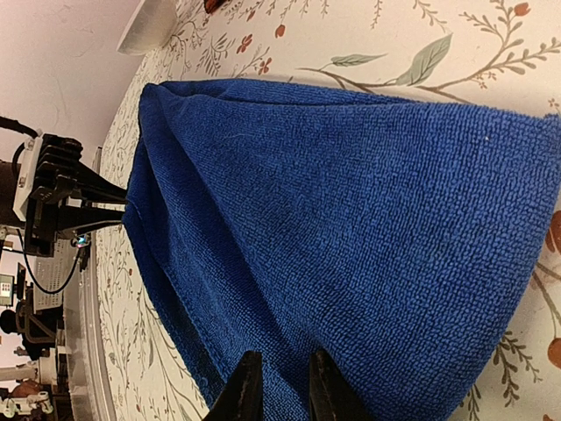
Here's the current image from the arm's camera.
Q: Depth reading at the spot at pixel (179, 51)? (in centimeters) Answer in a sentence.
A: The z-distance from the camera to the spot at pixel (179, 51) is 31.2 cm.
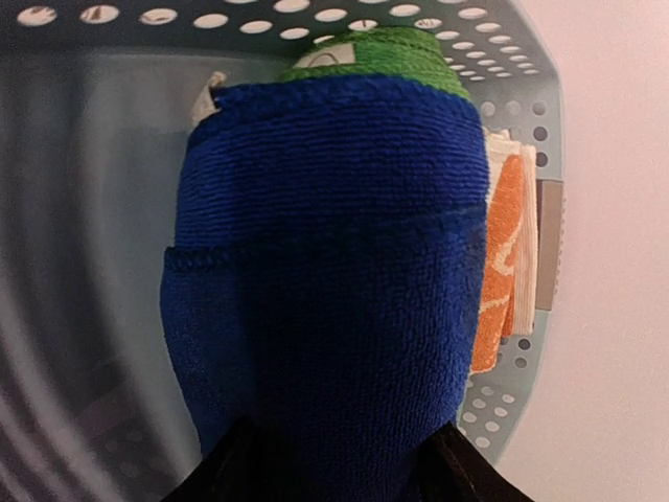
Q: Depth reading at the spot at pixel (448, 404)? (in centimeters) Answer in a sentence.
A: The z-distance from the camera to the spot at pixel (448, 404) is 7.6 cm.
